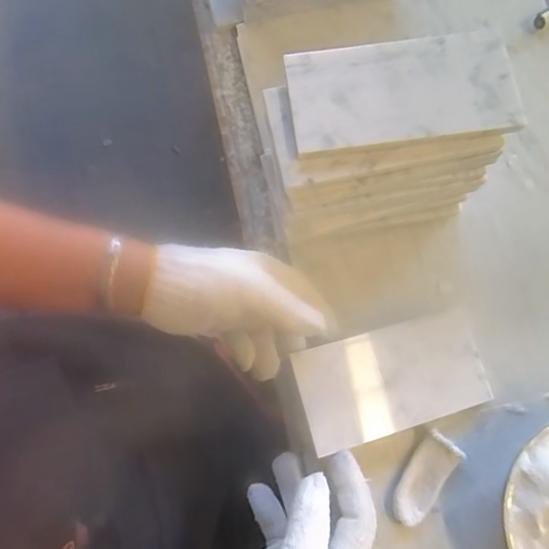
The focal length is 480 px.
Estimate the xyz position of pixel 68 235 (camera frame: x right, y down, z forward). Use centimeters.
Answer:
(-13.8, -2.6, 32.1)

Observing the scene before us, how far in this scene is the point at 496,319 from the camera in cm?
40.1

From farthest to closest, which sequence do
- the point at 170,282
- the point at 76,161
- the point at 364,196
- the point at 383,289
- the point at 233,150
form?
the point at 76,161, the point at 233,150, the point at 383,289, the point at 364,196, the point at 170,282

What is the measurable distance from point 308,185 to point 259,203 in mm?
126

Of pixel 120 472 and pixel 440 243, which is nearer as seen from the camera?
pixel 120 472

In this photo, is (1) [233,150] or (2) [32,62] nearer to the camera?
(1) [233,150]

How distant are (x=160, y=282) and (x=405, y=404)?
0.20 meters

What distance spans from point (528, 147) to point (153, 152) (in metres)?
1.10

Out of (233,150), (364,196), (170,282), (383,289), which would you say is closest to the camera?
(170,282)

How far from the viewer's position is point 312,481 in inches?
12.73

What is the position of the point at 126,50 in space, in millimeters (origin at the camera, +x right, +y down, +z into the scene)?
(-477, -721, 1549)

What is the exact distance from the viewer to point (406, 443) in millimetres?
372

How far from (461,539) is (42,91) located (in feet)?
5.16

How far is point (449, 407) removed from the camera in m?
0.36

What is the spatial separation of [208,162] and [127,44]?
557 millimetres

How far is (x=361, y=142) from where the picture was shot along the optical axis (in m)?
0.32

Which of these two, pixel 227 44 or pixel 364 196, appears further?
pixel 227 44

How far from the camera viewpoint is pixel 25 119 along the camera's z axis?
143.5 centimetres

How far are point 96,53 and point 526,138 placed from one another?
146.0 centimetres

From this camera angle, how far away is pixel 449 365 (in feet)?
1.23

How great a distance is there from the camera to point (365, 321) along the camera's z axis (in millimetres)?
400

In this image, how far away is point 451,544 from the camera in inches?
14.28

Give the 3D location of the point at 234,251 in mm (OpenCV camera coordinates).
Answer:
(-29, -16, 343)
